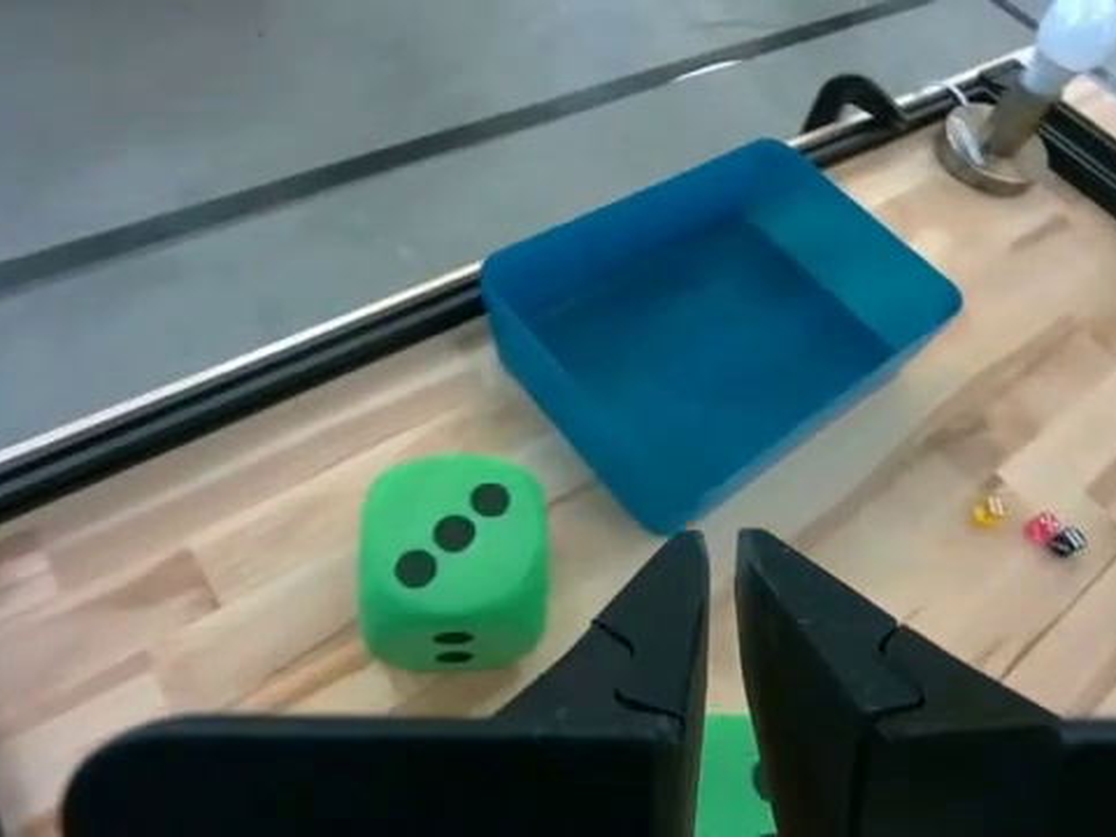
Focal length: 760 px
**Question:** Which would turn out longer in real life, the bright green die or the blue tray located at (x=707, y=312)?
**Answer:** blue tray

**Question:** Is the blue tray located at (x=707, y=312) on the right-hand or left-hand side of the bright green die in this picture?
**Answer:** right

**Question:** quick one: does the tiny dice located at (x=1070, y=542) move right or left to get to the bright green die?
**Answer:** left

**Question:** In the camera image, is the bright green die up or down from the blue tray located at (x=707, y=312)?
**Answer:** down

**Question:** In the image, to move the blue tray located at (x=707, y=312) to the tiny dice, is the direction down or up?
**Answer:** down

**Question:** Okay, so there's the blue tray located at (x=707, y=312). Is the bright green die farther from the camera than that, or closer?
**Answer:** closer

